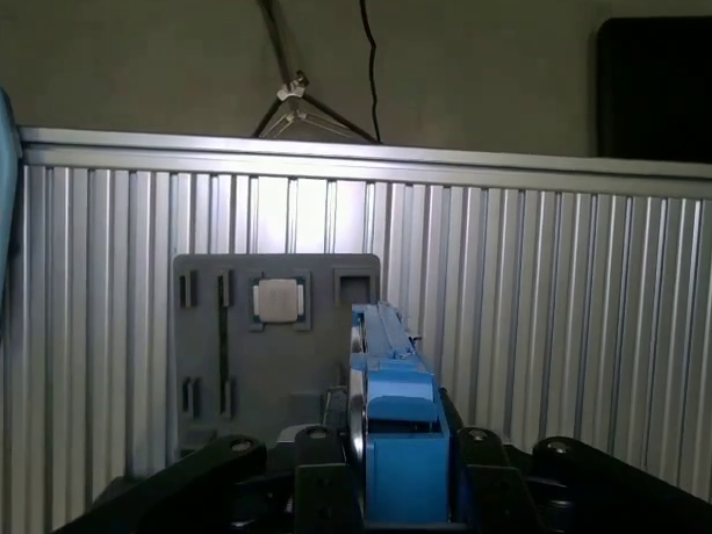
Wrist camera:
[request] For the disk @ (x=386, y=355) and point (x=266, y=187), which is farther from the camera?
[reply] In this photo, of the disk @ (x=386, y=355) and point (x=266, y=187), the more distant one is point (x=266, y=187).
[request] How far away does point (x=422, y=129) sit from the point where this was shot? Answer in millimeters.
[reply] The camera is separated from point (x=422, y=129) by 1214 millimeters.
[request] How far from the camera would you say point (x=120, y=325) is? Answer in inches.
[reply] Point (x=120, y=325) sits 18.0 inches from the camera.
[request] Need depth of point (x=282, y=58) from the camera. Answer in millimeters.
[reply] Seen from the camera, point (x=282, y=58) lies at a depth of 1136 millimeters.
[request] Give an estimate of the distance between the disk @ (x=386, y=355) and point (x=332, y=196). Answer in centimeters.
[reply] Straight-line distance, the disk @ (x=386, y=355) to point (x=332, y=196): 32.9 centimeters.
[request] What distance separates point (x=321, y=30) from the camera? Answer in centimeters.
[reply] In this image, the depth of point (x=321, y=30) is roughly 118.0 centimeters.
